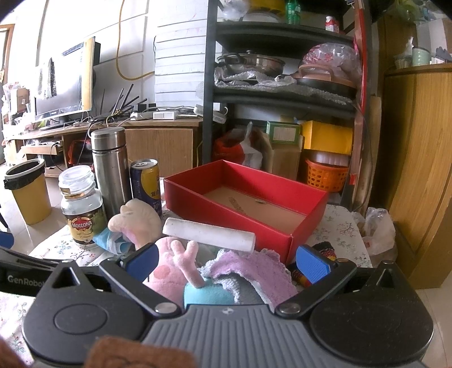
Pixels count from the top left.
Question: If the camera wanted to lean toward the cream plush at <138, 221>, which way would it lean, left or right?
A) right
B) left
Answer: B)

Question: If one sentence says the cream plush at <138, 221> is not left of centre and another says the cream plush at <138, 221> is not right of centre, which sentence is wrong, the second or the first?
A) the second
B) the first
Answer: B)

